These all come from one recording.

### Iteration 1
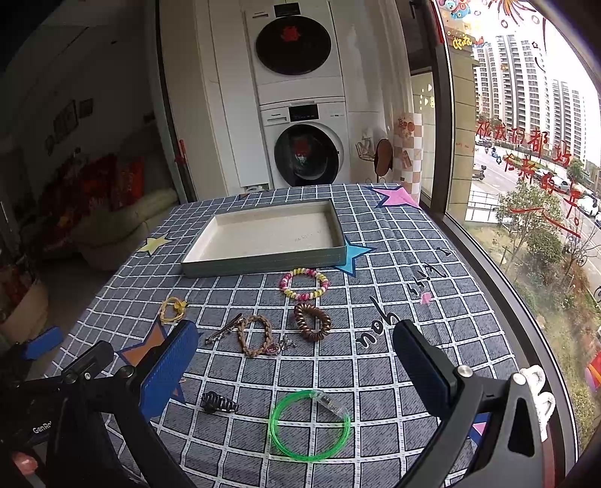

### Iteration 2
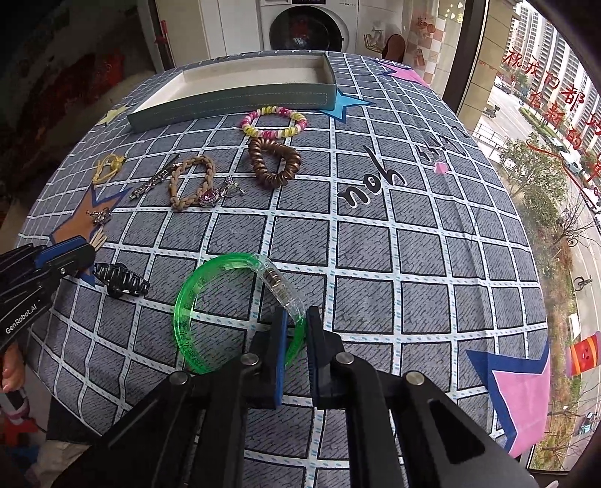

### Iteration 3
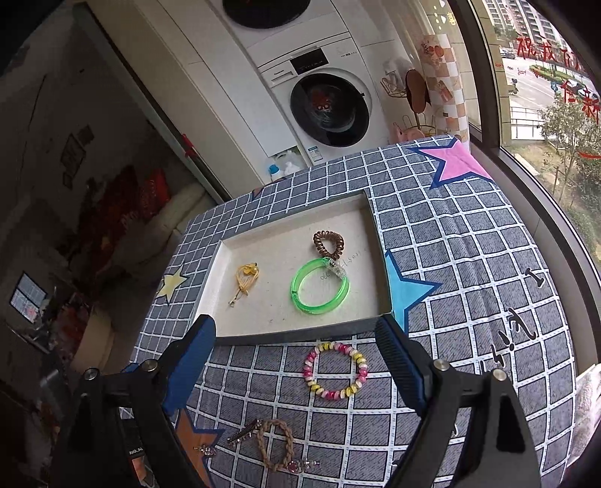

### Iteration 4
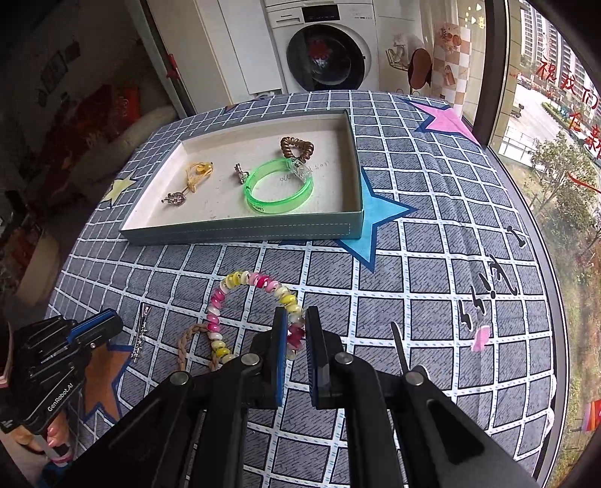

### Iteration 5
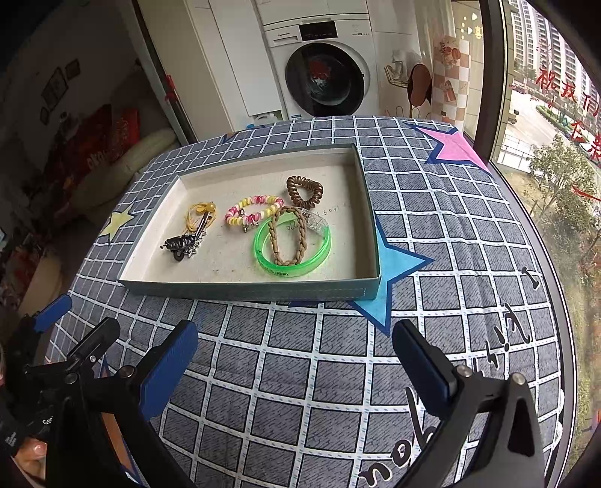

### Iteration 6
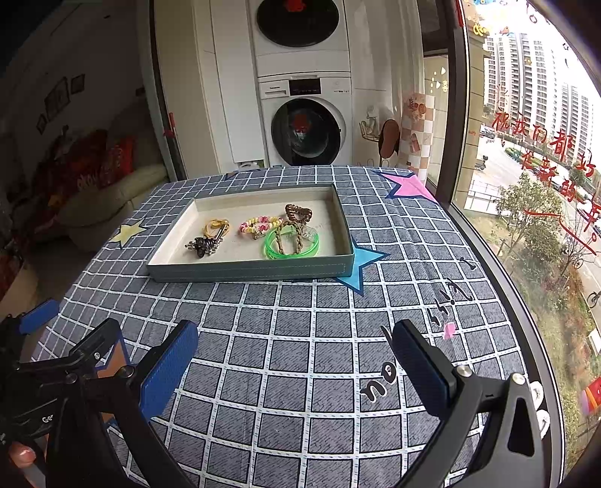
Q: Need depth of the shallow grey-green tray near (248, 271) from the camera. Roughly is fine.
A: 11 inches
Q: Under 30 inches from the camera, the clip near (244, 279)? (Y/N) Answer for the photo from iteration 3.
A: Y
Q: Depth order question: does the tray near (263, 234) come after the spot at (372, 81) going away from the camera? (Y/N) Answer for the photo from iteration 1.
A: N
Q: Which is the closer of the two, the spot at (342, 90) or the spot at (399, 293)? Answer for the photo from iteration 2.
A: the spot at (399, 293)
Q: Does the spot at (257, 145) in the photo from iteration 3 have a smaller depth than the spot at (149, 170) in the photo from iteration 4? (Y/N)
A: N
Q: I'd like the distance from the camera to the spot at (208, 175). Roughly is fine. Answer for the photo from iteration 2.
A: 7 inches
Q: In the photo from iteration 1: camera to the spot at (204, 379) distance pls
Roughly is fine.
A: 9 inches
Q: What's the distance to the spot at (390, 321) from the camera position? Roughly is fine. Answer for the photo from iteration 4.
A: 6 inches
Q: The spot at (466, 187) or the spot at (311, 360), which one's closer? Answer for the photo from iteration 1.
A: the spot at (311, 360)
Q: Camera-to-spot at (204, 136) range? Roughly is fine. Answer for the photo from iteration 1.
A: 48 inches
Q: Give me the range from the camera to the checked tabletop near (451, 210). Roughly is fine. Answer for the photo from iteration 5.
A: 9 inches
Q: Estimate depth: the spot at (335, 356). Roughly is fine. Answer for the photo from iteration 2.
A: 3 inches
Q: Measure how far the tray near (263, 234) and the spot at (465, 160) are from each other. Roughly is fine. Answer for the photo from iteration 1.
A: 49 inches
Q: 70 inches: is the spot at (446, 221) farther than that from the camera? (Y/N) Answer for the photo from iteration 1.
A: N
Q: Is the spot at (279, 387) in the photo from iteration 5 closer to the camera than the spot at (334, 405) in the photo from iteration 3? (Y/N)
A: Y
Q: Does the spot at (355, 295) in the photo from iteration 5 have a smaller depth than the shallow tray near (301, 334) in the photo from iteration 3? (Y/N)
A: Y
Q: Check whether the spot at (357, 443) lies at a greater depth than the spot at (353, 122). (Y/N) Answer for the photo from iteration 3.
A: N
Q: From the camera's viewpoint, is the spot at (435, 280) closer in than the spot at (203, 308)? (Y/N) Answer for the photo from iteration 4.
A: Y
